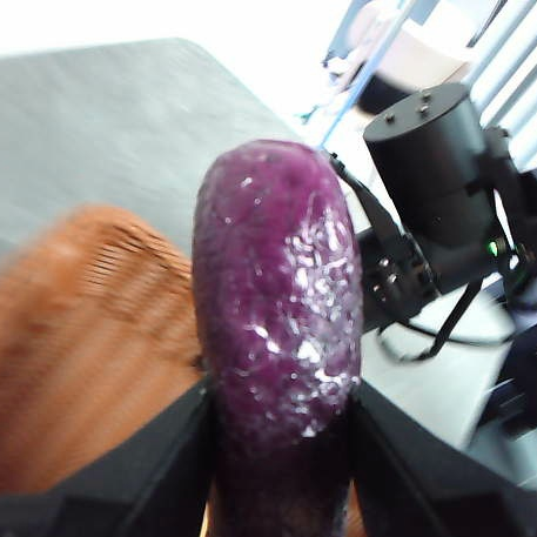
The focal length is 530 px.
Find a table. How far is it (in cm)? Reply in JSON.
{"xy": [48, 153], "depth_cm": 63.8}
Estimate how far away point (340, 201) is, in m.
0.11
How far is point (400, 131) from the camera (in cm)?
30.3
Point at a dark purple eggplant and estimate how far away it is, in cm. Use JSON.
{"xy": [280, 294], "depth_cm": 10.1}
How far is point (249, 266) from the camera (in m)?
0.10
